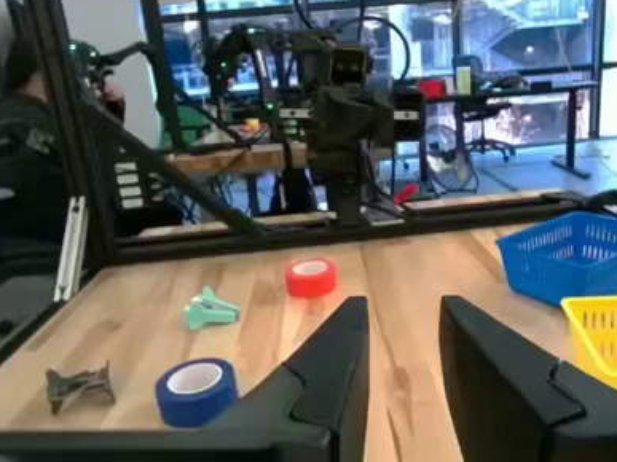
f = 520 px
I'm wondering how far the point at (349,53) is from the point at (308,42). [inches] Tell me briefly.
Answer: The straight-line distance between the point at (308,42) and the point at (349,53) is 2.0 in.
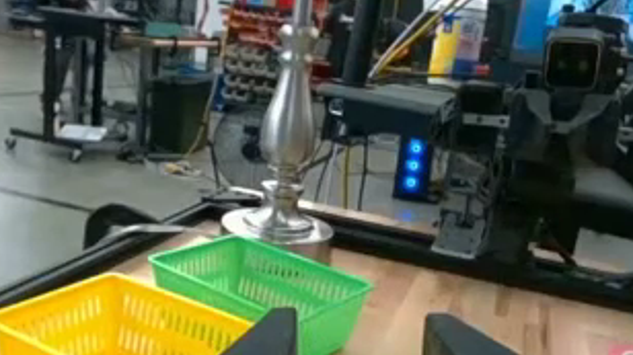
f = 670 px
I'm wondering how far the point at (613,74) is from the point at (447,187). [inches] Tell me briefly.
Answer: The straight-line distance between the point at (447,187) and the point at (613,74) is 9.2 in.
